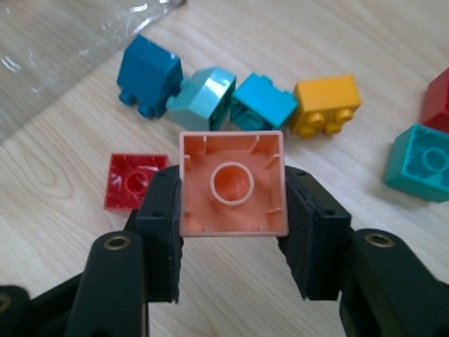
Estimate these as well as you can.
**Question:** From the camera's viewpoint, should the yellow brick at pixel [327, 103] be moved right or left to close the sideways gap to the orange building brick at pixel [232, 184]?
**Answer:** left

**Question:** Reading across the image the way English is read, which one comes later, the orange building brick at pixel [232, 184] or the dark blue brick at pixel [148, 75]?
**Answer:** the orange building brick

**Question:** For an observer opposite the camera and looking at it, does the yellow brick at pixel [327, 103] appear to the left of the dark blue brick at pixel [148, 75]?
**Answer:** yes

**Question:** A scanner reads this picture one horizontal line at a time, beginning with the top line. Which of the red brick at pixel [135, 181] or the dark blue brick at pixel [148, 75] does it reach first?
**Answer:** the dark blue brick

